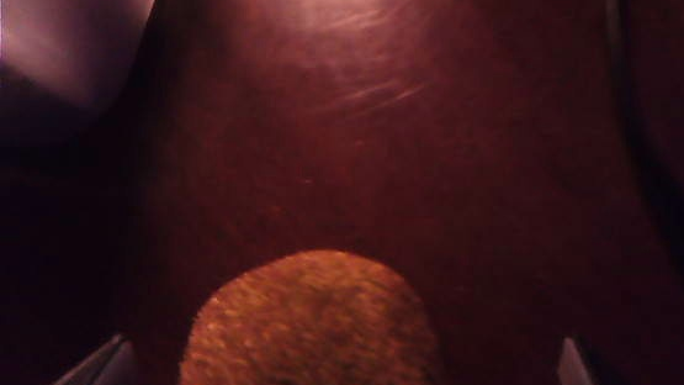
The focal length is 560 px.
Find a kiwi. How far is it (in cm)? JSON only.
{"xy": [308, 343], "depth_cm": 11.0}
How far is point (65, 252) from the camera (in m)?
0.169
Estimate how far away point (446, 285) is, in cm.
16.3
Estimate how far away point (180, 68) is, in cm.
18.8
